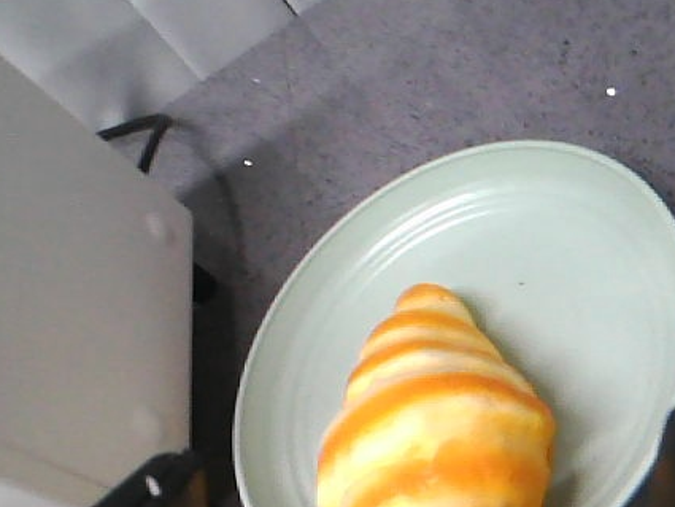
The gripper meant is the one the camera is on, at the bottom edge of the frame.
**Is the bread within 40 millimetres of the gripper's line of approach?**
No

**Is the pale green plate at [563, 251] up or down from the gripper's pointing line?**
Down

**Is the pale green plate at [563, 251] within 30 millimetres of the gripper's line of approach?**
No

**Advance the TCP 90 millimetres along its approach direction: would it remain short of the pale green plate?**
Yes

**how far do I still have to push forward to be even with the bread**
102 millimetres

